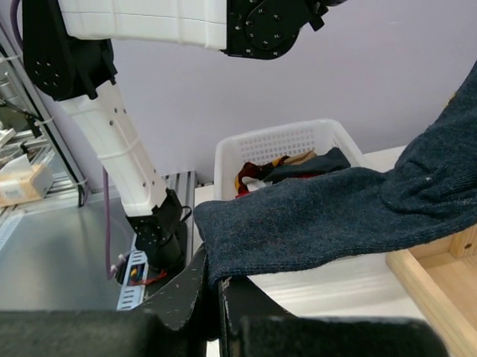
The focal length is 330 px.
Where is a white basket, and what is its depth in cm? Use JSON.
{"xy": [259, 147], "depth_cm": 74.1}
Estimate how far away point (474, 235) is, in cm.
46.5
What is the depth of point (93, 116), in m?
0.413
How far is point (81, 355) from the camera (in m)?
0.031
